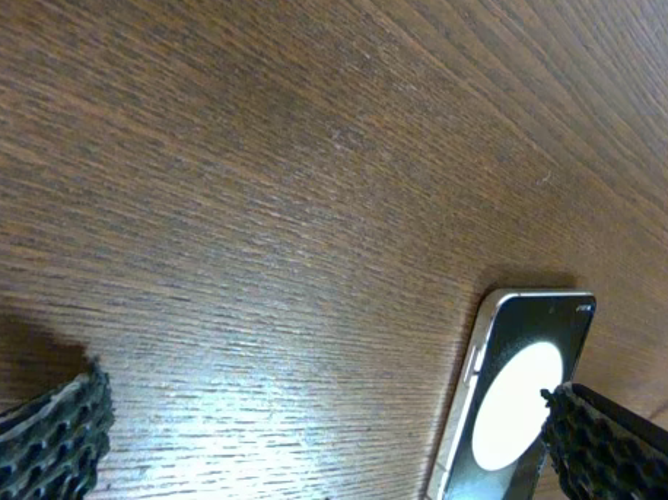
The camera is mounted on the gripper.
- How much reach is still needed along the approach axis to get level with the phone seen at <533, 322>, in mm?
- 74 millimetres
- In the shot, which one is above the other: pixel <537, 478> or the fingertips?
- the fingertips
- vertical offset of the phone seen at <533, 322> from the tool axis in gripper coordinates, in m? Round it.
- 0.03 metres down
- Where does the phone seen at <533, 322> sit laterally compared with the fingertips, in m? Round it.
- 0.07 metres to the right
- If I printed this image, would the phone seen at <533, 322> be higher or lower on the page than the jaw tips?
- higher
